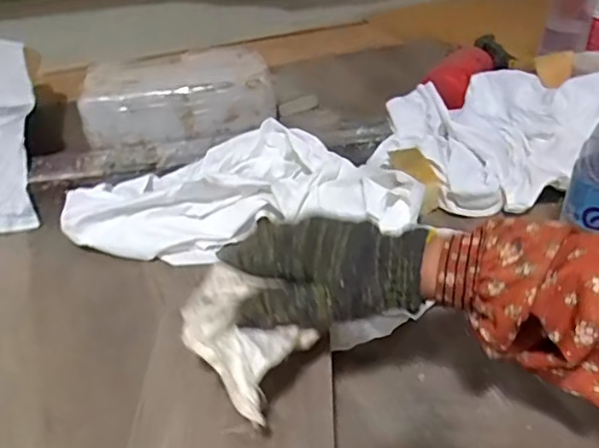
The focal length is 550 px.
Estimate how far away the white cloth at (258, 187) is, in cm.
61.0
